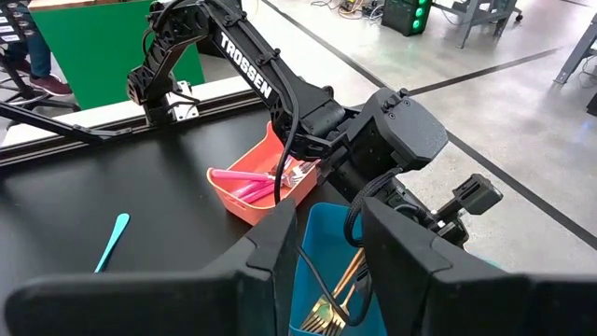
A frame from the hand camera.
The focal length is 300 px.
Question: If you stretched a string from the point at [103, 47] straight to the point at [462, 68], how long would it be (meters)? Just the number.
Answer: 2.88

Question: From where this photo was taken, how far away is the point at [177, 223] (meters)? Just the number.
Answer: 0.52

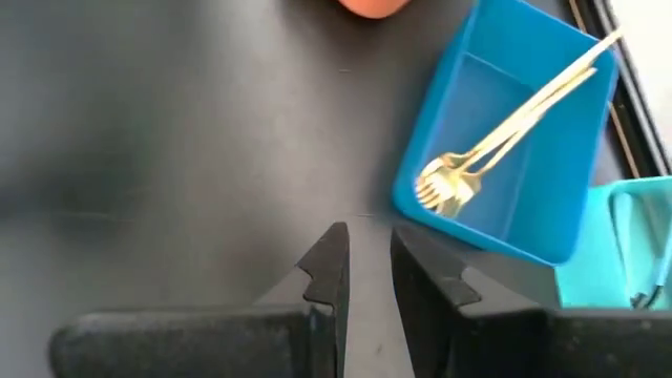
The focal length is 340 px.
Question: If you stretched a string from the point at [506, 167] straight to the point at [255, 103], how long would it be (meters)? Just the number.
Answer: 0.23

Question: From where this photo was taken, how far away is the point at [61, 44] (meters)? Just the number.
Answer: 0.26

